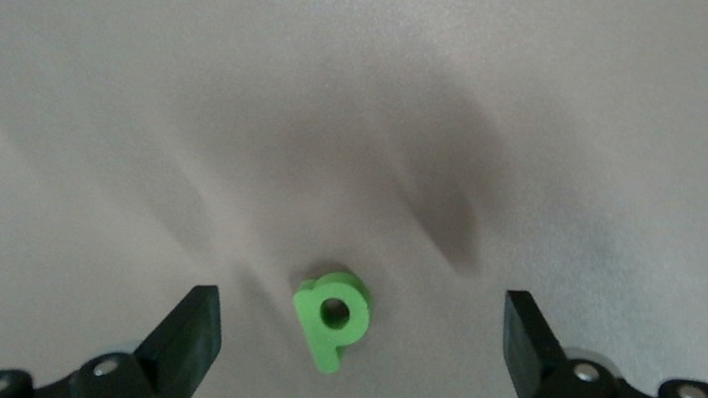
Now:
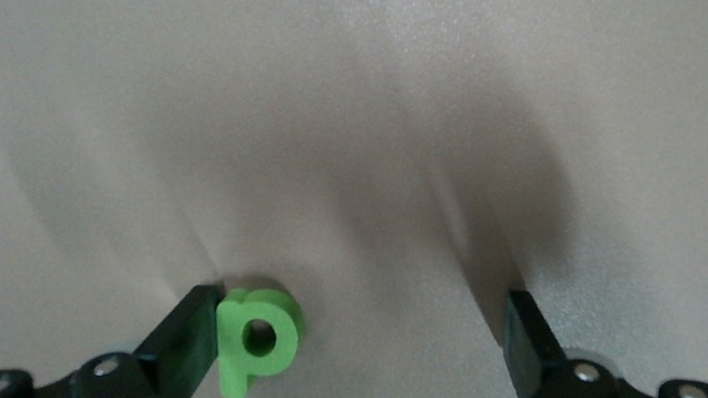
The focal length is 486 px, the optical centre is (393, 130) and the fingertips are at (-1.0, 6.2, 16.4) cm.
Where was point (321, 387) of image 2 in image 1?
[400, 349]
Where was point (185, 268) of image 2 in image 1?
[247, 256]
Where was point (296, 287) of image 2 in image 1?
[357, 268]
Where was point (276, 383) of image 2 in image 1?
[363, 349]
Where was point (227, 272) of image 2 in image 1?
[289, 259]
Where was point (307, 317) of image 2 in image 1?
[374, 290]
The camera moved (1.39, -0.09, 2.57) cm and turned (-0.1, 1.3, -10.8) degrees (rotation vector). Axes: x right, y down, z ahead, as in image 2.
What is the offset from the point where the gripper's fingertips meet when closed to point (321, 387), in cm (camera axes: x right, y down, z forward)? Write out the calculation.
In image 1: (400, 349)
Lens distortion: small
Without the rotation = (400, 349) rotated by (0.1, -1.3, 10.8) degrees = (348, 345)
Shift in y = 345 − 387 = -42 px
Pixels from centre = 345 − 130 = 215 px
Depth = (focal length × move down − pixels from centre × move ahead) ÷ shift = (486 × (-0.09) − 215 × 2.57) ÷ (-42) = (-43.74 − 552.55) ÷ (-42) = -596.29 ÷ (-42) = 14.2 cm
Right of the camera = (x − centre x) × depth ÷ focal length = (321 − 393) × 14.2 ÷ 486 = -2.1 cm
Down from the camera = (y − centre y) × depth ÷ focal length = (387 − 130) × 14.2 ÷ 486 = 7.5 cm
Offset = (right, down, depth) − fingertips = (-2.1, 7.5, 14.2) − (-1.0, 6.2, 16.4) = (-1.1, 1.3, -2.2) cm
Between the fingers? maybe
